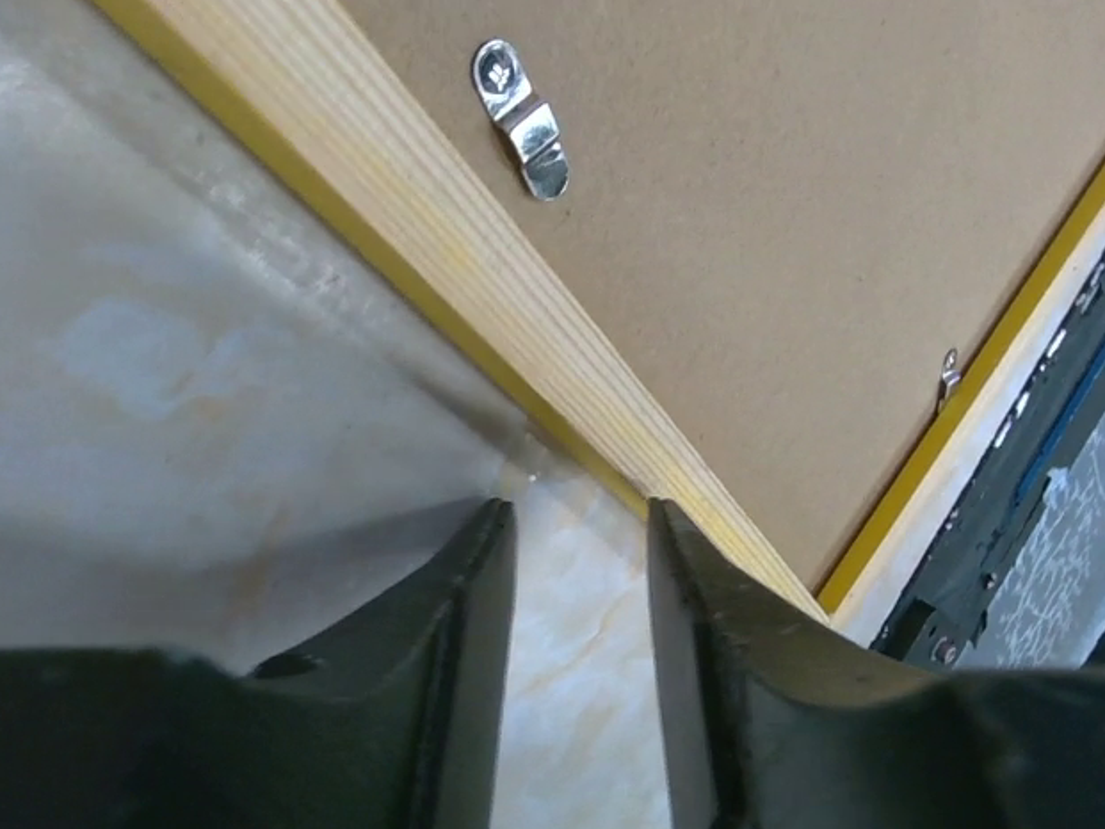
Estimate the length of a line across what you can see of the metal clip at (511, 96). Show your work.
True size ~ 2.5 cm
Endpoints: (483, 44), (563, 191)
Size in the image = sqrt((563 - 483)**2 + (191 - 44)**2) = 167 px
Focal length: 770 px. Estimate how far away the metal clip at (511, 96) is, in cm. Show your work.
Depth = focal length * true size / size in the image = 770 * 2.5 / 167 = 11.5 cm
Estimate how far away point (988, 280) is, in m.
0.25
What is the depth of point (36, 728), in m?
0.03
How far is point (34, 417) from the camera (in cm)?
9.4
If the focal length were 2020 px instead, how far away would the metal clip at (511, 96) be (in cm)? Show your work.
Depth = focal length * true size / size in the image = 2020 * 2.5 / 167 = 30.2 cm
